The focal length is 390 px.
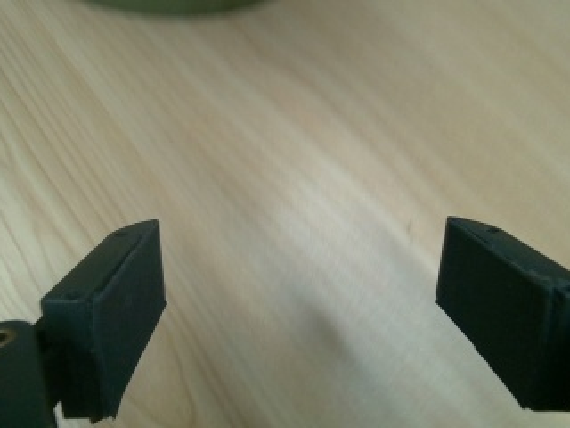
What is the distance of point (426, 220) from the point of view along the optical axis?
15.4 cm

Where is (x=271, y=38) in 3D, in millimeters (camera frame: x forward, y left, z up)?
(175, 6, 80)

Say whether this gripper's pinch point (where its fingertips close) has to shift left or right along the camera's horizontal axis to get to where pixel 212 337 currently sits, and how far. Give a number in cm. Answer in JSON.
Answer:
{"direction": "left", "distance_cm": 2.7}

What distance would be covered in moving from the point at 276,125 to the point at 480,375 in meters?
0.116

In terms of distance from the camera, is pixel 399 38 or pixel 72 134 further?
pixel 399 38

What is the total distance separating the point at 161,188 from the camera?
135mm

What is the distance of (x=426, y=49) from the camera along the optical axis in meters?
0.195

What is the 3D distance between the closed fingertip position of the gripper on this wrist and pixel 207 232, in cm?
3.7

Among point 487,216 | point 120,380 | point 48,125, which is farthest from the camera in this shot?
point 487,216

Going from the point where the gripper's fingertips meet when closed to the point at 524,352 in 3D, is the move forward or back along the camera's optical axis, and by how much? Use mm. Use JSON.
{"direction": "back", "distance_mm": 40}

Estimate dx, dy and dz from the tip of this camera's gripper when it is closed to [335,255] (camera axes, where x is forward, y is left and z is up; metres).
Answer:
(0.027, -0.014, -0.006)

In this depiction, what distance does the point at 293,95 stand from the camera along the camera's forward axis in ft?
0.539

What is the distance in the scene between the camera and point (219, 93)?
0.513 feet

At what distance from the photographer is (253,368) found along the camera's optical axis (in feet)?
0.387

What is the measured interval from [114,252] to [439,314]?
0.367 ft

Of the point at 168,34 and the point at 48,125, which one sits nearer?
the point at 48,125

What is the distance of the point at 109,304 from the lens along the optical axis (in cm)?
6.7

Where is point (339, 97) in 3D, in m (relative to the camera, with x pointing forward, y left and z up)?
(0.170, -0.024, 0.051)

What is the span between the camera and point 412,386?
126 mm

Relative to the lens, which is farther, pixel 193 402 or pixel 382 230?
pixel 382 230

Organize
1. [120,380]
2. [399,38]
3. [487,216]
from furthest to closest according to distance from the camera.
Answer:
1. [399,38]
2. [487,216]
3. [120,380]

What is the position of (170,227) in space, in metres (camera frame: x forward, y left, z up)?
(0.130, 0.039, -0.005)

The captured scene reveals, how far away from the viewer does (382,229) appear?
0.148m

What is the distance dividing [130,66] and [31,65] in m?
0.036

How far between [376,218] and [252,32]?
0.100 metres

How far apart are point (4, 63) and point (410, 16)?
0.614 feet

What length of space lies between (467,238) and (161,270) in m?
0.071
